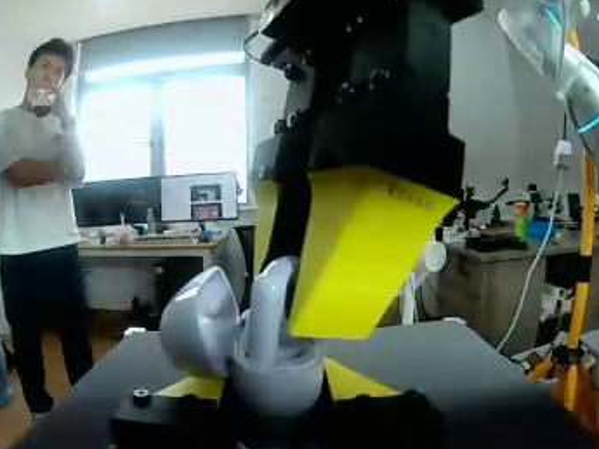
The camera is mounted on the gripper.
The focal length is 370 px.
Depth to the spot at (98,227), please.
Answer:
7.7 feet.
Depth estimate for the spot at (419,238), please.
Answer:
0.2 feet.
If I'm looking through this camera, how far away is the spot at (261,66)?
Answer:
9.2 feet.
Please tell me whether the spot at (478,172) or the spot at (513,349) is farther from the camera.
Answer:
The spot at (478,172).
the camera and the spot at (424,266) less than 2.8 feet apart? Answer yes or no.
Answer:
No.
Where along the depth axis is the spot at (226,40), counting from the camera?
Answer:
9.0 feet.
